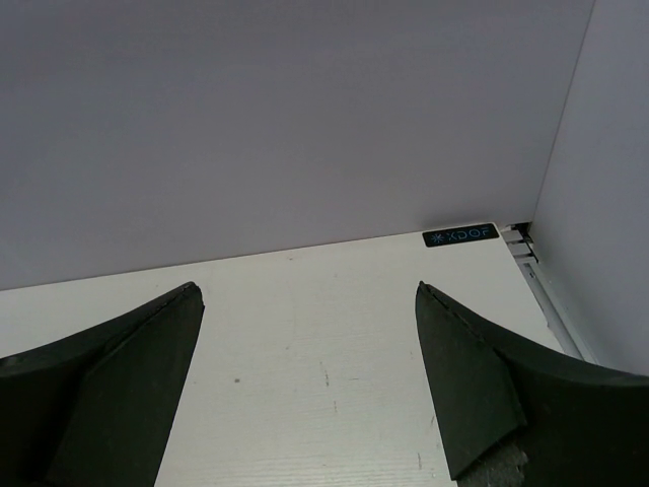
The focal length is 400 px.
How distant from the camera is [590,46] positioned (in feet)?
1.40

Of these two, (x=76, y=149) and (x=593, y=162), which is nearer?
(x=593, y=162)

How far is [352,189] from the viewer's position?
0.56m

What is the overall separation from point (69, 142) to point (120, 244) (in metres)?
0.17

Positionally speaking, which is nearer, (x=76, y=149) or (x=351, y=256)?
(x=76, y=149)

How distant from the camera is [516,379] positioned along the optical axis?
0.242 feet

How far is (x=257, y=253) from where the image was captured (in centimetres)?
64.0

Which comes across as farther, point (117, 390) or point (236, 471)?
point (236, 471)

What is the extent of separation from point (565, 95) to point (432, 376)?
1.611 feet

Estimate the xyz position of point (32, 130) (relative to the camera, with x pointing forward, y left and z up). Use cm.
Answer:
(47.9, 35.6, 14.5)

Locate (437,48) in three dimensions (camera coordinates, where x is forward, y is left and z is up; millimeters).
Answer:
(434, -124, 222)

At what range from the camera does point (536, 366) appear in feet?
0.25

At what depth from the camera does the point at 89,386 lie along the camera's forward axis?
79 mm

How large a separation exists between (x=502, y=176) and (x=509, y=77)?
0.464 ft

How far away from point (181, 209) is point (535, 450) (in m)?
0.57

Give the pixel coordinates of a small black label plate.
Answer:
(458, 236)

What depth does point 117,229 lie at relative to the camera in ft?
1.94

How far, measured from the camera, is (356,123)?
1.617 ft
